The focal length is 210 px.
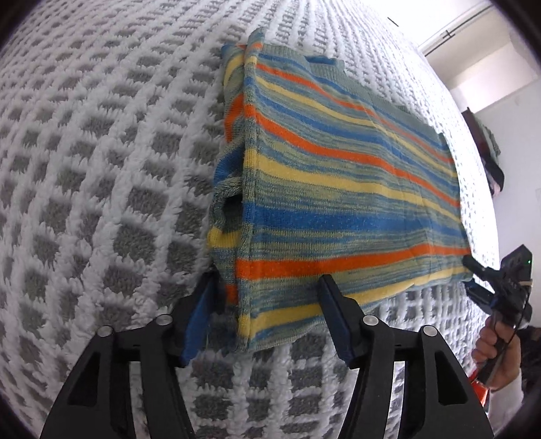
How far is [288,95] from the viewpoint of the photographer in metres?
0.167

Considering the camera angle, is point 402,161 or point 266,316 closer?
point 266,316

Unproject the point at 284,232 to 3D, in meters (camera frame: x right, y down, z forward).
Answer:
(0.008, 0.007, 0.126)

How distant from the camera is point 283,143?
14.4 cm

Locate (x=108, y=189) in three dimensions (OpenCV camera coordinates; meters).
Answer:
(-0.095, -0.018, 0.099)

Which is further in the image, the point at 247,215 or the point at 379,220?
the point at 379,220

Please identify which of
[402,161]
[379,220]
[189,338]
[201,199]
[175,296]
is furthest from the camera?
[402,161]

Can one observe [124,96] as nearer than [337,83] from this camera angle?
Yes

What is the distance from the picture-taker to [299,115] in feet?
0.535

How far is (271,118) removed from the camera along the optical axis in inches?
5.76

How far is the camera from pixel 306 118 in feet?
0.543

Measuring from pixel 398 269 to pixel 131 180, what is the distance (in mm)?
212

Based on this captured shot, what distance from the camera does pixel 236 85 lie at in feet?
0.480

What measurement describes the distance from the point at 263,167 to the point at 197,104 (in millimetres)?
73

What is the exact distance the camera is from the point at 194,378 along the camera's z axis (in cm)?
8.9

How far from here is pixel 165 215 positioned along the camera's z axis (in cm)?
11.1

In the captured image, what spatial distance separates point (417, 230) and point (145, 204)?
235mm

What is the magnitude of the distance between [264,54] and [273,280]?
0.214 m

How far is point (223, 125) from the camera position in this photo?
138 mm

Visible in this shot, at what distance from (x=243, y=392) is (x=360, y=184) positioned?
0.171m

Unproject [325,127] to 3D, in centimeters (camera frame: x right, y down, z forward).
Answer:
(4.8, -8.0, 17.0)

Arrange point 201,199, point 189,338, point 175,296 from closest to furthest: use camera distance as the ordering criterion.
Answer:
point 189,338, point 175,296, point 201,199

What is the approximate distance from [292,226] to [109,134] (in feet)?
0.449
